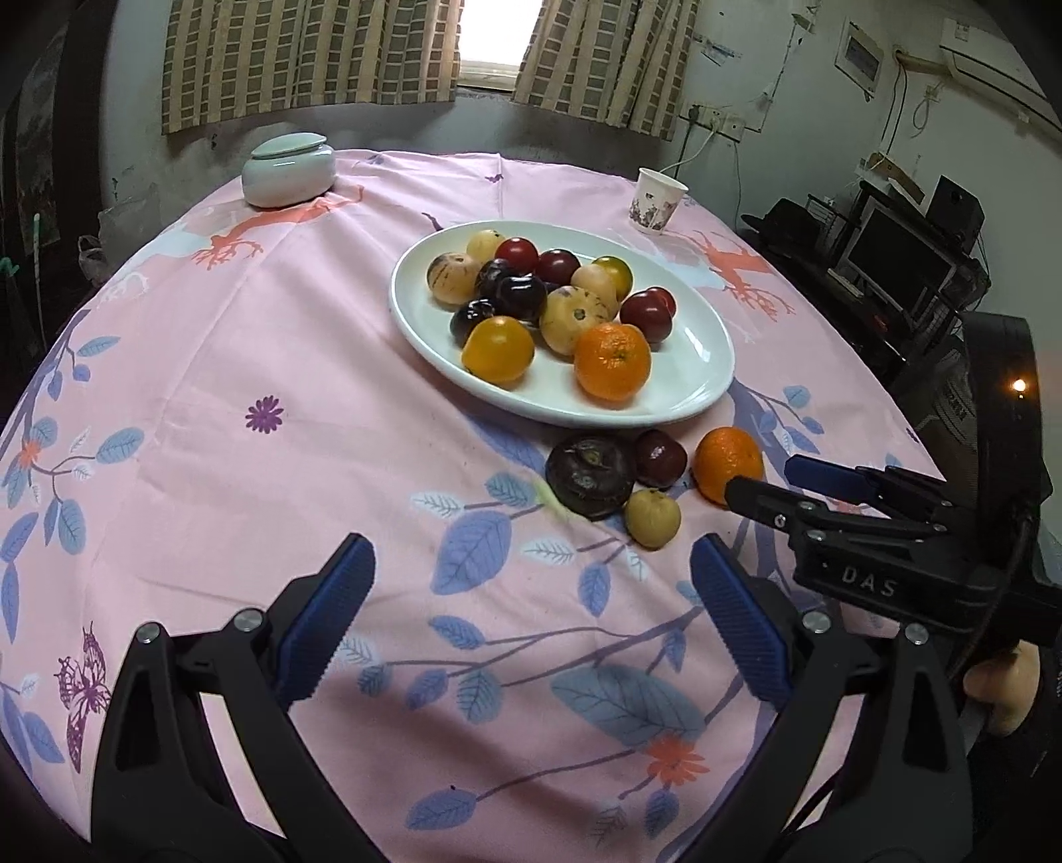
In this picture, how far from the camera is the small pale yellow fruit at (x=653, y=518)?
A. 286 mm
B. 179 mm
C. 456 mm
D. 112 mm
B.
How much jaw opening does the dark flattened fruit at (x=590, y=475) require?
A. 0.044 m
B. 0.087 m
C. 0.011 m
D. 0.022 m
A.
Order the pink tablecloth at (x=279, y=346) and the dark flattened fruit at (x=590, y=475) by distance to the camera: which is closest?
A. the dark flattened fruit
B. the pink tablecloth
A.
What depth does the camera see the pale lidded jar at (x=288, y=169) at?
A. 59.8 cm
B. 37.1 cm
B.
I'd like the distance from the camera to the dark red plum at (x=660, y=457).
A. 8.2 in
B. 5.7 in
A.
